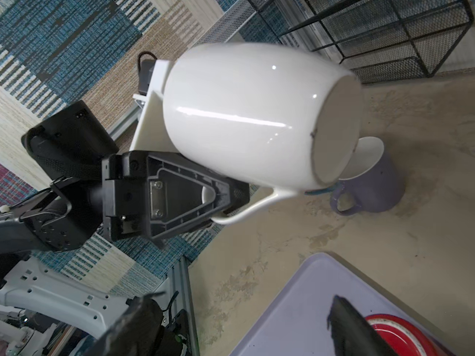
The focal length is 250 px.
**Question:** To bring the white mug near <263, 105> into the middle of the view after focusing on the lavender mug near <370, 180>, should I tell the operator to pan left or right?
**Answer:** Left

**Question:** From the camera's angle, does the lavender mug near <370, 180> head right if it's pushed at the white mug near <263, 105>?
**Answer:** No

